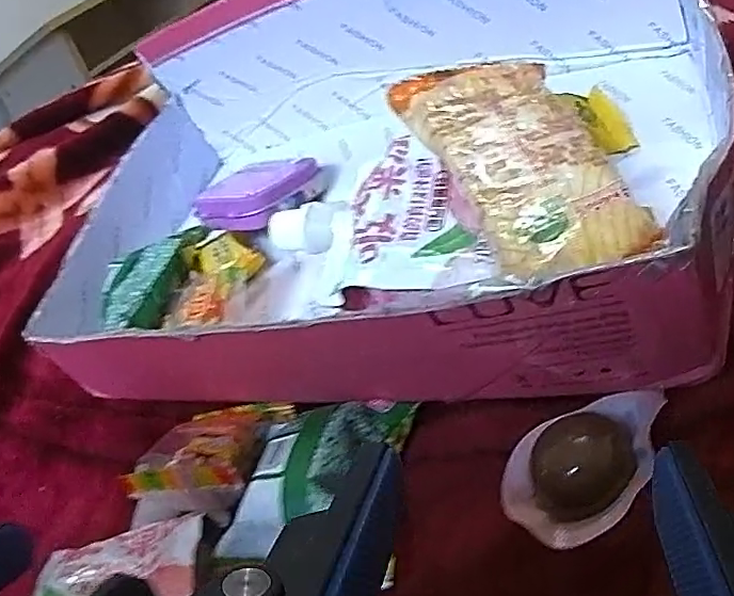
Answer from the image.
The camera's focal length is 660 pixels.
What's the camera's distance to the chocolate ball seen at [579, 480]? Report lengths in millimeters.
147
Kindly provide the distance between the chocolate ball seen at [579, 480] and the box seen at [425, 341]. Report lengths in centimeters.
5.1
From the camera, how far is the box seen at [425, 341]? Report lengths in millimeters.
165
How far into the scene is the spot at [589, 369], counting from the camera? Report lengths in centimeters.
15.9
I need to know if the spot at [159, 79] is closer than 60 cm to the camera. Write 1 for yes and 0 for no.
1
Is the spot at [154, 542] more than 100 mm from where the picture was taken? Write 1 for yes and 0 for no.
1
